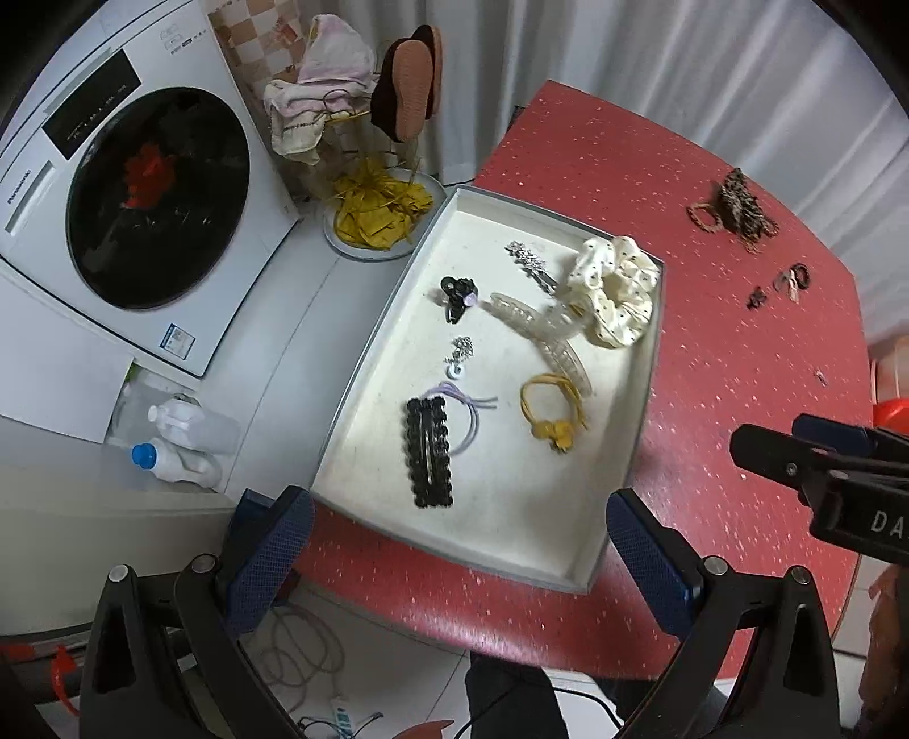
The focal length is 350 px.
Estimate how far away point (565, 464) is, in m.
0.259
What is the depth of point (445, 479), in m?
0.248
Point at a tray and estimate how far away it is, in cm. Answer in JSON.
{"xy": [525, 517], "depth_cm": 24.9}
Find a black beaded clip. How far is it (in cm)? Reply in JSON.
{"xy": [427, 435], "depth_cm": 24.7}
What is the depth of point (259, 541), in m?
0.074
